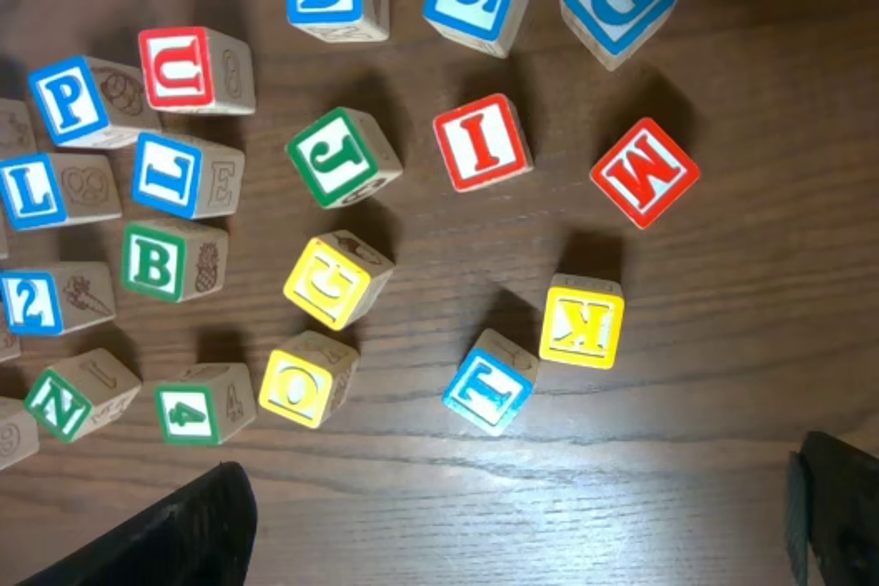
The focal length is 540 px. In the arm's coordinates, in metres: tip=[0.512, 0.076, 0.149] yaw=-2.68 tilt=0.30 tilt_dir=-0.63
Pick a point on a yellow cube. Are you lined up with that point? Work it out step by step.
Yellow cube: at (340, 273)
Where the gripper would land: (552, 333)
Error right in the image: about -0.088 m
Error up in the image: about 0.023 m
Image right, in the arm's axes = (cos(yaw), sin(yaw)) = (cos(-2.68), sin(-2.68)) = (-0.895, -0.445)
Image up, in the arm's axes = (-sin(yaw), cos(yaw)) = (0.445, -0.895)
Move = error right * image right + error up * image up = -0.088 * (-0.895, -0.445) + 0.023 * (0.445, -0.895) = (0.089, 0.019) m
Target = tip + move = (0.512, 0.076) + (0.089, 0.019) = (0.601, 0.095) m
Length of the move = sqrt(0.089^2 + 0.019^2) = 0.091 m
Lined up (within 0.02 m)? 0.091 >= 0.02, so no
